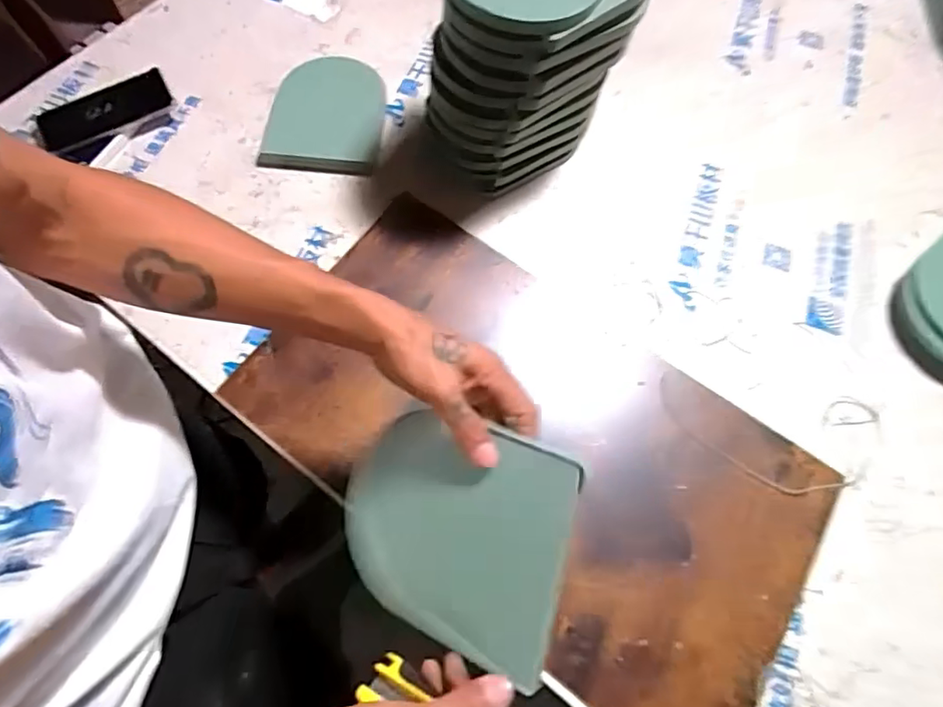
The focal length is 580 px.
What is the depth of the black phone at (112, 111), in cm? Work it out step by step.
Opposite edges: (40, 141), (169, 89)
Physical size across the line of sight ≈ 17.5 cm
Size in the image = √((169 − 40)² + (141 − 89)²) = 139 px
Depth = focal length × physical size ÷ size in the image = 580 × 17.5 ÷ 139 = 73.0 cm
